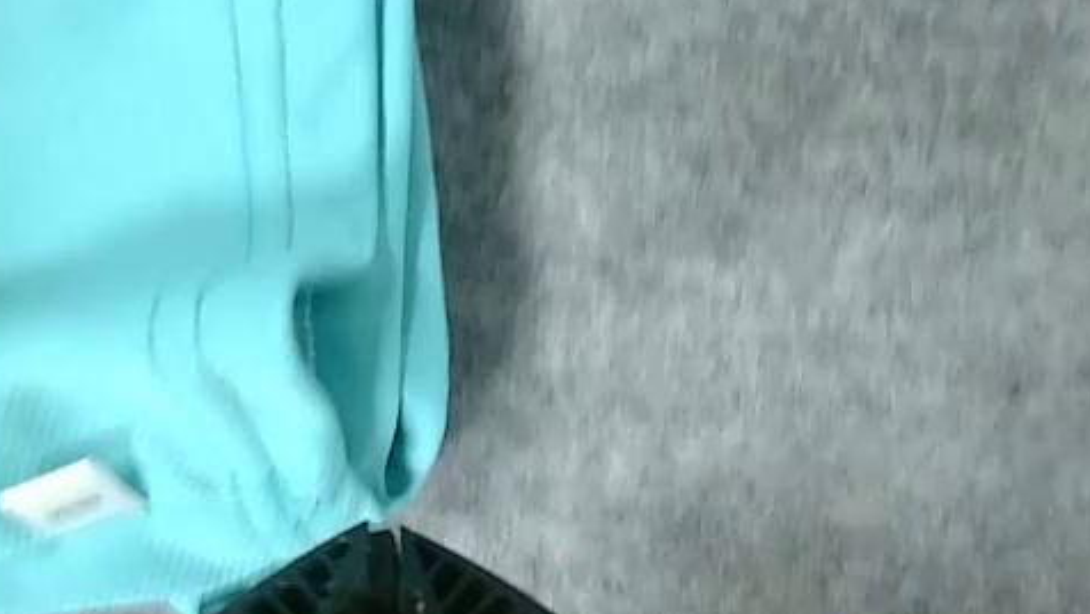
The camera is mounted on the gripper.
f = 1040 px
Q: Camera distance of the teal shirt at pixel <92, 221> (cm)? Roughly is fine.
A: About 16 centimetres
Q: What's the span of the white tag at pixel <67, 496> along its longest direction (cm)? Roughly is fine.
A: About 2 centimetres
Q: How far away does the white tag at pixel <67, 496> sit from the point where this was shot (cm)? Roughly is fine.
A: About 17 centimetres
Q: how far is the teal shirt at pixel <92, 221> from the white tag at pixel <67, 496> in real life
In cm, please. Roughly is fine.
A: About 4 centimetres
